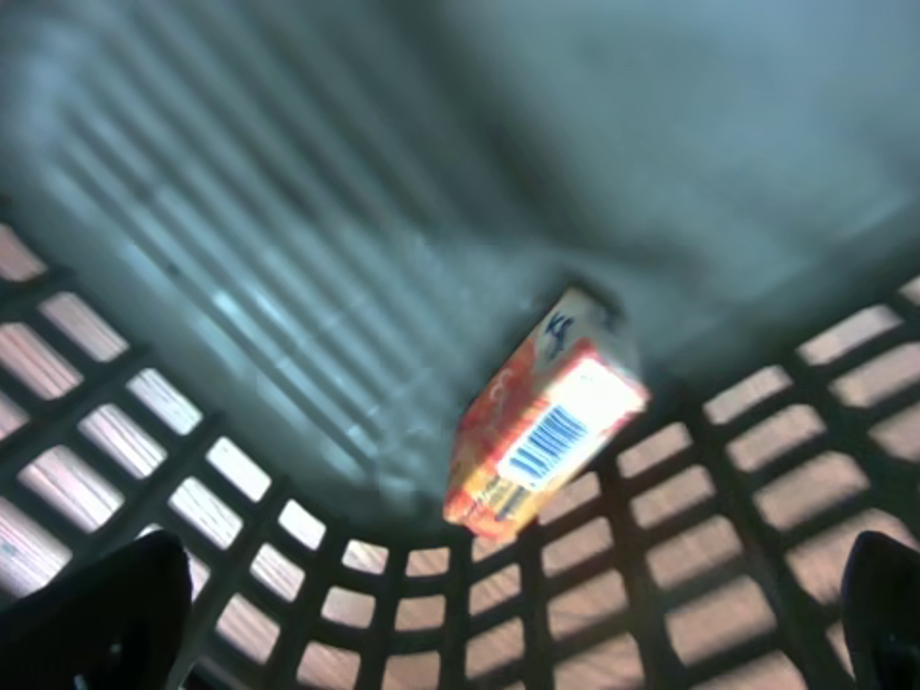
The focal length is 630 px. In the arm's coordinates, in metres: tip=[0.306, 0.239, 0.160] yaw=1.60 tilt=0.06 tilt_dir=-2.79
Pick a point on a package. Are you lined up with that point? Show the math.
Package: pixel (564, 395)
Going straight down, the gripper lands at: (512, 288)
Gap right in the picture ≈ 0.017 m
Gap up in the picture ≈ -0.015 m
Picture right, in the arm's axes = (cos(yaw), sin(yaw)) = (cos(1.60), sin(1.60)) = (-0.029, 1.000)
Picture up, in the arm's axes = (-sin(yaw), cos(yaw)) = (-1.000, -0.029)
Move = gap right · picture right + gap up · picture up = 0.017 · (-0.029, 1.000) + (-0.015) · (-1.000, -0.029) = (0.015, 0.017) m
Goal = tip + move = (0.306, 0.239) + (0.015, 0.017) = (0.321, 0.256) m
Length of the move = √(0.015² + 0.017²) = 0.023 m
Lined up (within 0.02 m)? 0.023 ≥ 0.02, so no
